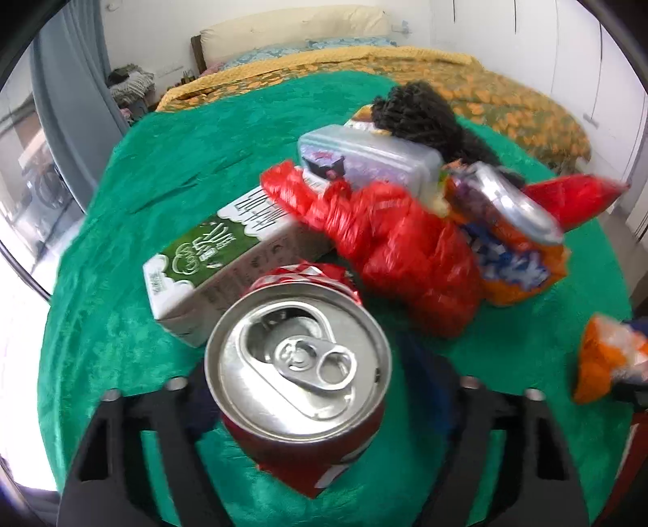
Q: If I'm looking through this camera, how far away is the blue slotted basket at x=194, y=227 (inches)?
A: The camera can't see the blue slotted basket from here.
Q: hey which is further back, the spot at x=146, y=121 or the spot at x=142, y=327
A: That would be the spot at x=146, y=121.
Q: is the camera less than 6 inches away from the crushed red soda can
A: yes
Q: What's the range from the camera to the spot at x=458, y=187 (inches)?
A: Estimated at 4.0 inches.
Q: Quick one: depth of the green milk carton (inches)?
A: Approximately 4.7 inches.
